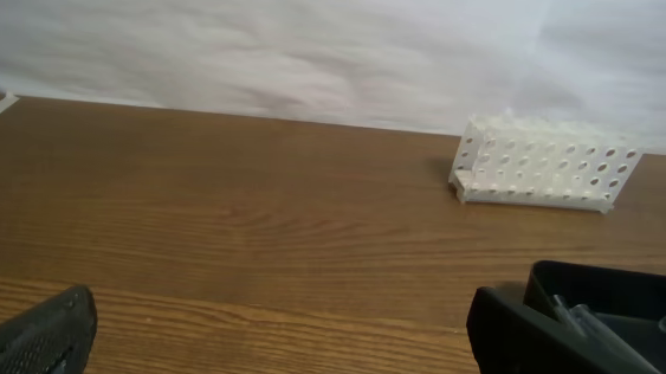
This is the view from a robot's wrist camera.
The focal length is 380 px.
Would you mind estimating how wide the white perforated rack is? 10.0 centimetres
